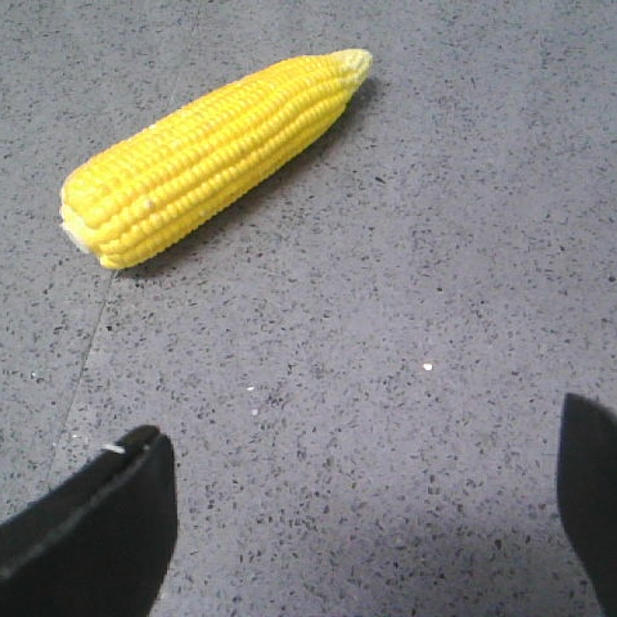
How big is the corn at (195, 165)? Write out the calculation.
Physical span ≈ 17.8 cm
Endpoints: (69, 236), (368, 70)
Span in the image = √((368 − 69)² + (236 − 70)²) = 342 px
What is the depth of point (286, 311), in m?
0.290
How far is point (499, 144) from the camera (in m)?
0.351
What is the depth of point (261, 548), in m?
0.235
